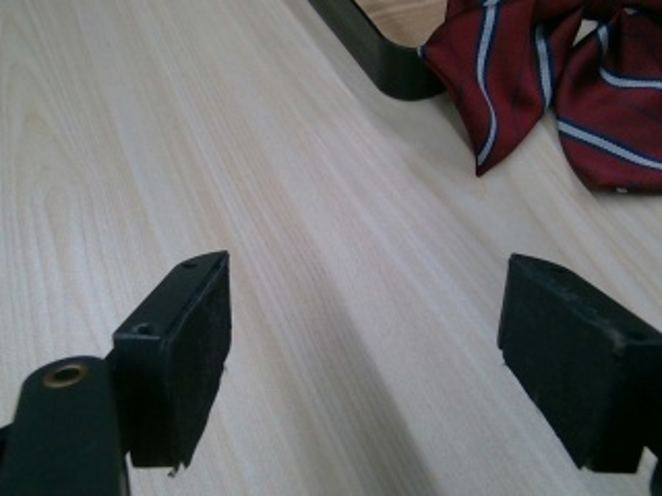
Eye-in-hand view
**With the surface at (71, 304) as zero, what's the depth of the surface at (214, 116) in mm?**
44 millimeters

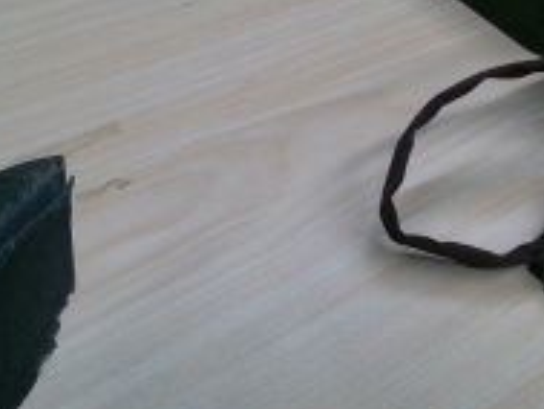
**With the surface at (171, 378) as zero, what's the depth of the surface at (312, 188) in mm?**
40 millimeters

